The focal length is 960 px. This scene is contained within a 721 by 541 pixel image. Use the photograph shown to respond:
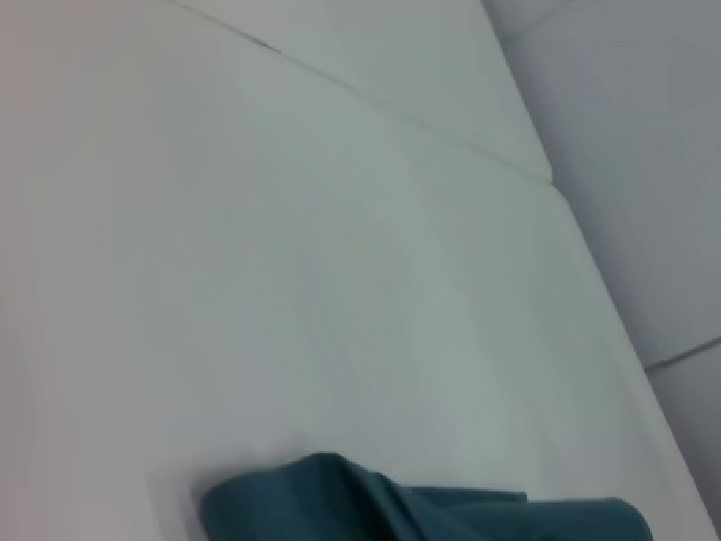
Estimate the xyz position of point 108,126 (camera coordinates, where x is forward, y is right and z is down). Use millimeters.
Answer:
(423, -111, -63)

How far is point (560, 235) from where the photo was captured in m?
0.901

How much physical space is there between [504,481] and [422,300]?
0.392 feet

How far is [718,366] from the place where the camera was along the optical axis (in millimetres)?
909

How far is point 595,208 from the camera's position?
0.986 metres

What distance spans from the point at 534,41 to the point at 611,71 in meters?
0.096

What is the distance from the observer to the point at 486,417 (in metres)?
0.591

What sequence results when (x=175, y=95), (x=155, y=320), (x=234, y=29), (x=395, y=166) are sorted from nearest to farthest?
1. (x=155, y=320)
2. (x=175, y=95)
3. (x=234, y=29)
4. (x=395, y=166)

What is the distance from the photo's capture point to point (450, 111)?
0.809m

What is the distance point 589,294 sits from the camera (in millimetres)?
885

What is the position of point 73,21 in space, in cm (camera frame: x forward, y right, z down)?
(43.8, -13.0, -11.3)

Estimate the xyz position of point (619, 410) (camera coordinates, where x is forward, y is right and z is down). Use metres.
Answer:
(0.801, 0.215, 0.117)

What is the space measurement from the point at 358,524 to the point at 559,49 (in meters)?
0.741

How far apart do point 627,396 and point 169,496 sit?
0.570m

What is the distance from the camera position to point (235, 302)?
0.437 m

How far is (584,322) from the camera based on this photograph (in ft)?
2.740

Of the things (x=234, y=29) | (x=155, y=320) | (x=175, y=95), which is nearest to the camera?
(x=155, y=320)

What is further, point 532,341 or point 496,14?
point 496,14

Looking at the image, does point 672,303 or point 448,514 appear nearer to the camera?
point 448,514

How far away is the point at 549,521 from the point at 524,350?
190 millimetres

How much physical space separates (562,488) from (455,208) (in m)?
0.215

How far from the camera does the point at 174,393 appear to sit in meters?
0.377

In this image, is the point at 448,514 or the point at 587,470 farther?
the point at 587,470
